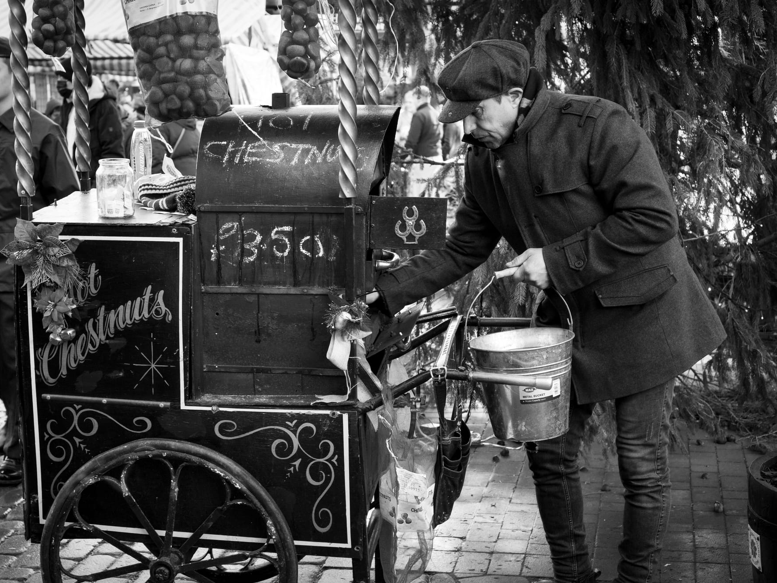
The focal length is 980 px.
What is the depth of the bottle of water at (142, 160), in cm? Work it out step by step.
Endpoints: (137, 120), (137, 197)
Actual size ≈ 26.9 cm
Apparent size = 197 − 120 = 77 px
Depth = focal length × actual size ÷ apparent size = 980 × 26.9 ÷ 77 = 342.4 cm
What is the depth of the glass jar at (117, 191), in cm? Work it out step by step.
Endpoints: (113, 158), (115, 217)
Actual size ≈ 17.4 cm
Apparent size = √((115 − 113)² + (217 − 158)²) = 59 px
Depth = focal length × actual size ÷ apparent size = 980 × 17.4 ÷ 59 = 289.0 cm
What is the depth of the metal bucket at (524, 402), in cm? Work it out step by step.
Endpoints: (523, 328), (523, 441)
Actual size ≈ 31.0 cm
Apparent size = 441 − 328 = 113 px
Depth = focal length × actual size ÷ apparent size = 980 × 31.0 ÷ 113 = 268.8 cm
